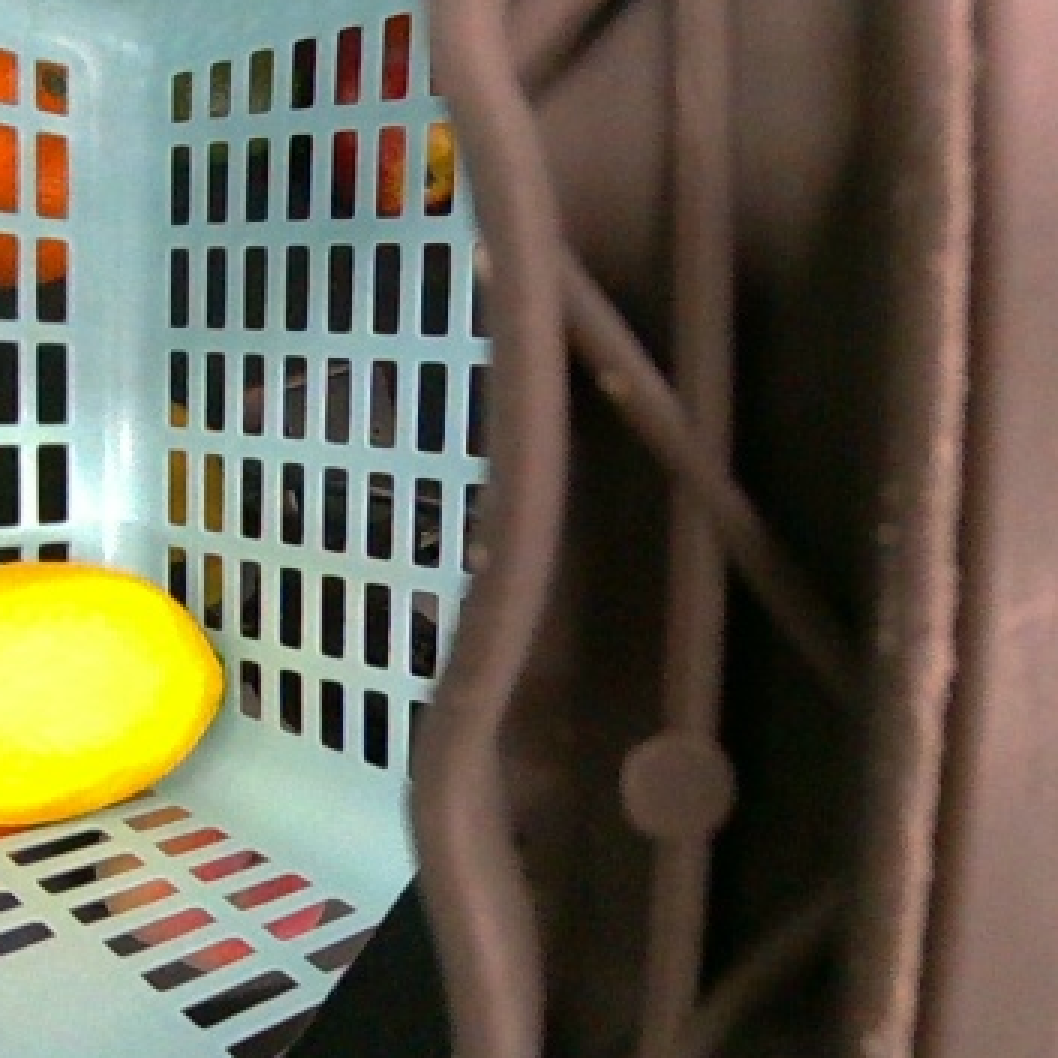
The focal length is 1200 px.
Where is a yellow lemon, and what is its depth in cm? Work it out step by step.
Position in the image: (22, 692)
Endpoints: (22, 563), (22, 822)
Span in pixels = 822 − 563 = 259 px
Real span ≈ 6.1 cm
Distance = focal length × real span / span in pixels = 1200 × 6.1 / 259 = 28.3 cm
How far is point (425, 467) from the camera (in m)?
0.278
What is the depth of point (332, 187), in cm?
28.5
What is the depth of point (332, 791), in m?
0.304
